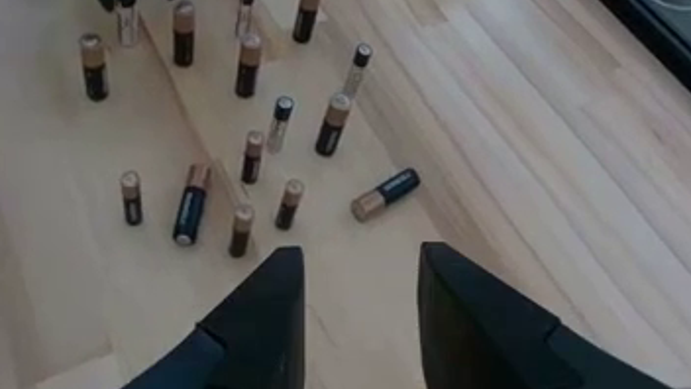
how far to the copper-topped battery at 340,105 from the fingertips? 27.9cm.
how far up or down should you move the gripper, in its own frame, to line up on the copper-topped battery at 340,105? Down by 4.8cm.
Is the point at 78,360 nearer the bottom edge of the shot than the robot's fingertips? Yes.
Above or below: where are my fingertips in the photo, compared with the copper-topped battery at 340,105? Below.
